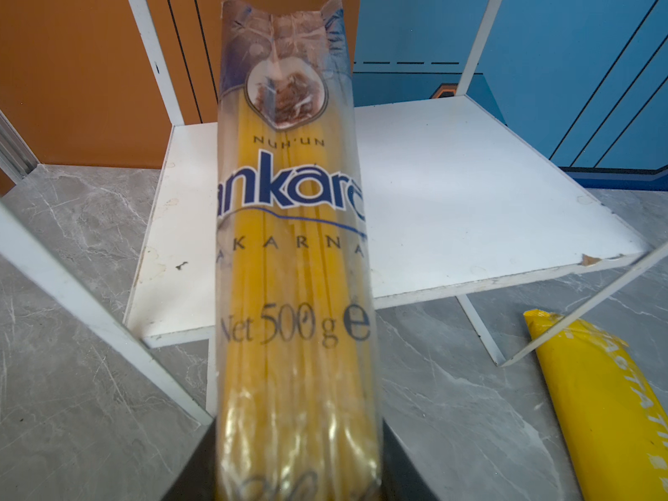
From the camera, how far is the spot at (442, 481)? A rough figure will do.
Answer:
The camera is 24 cm from the spot at (442, 481).
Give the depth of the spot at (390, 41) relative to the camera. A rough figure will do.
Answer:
Its depth is about 37 cm.
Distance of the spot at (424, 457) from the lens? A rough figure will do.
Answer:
I'd estimate 25 cm.
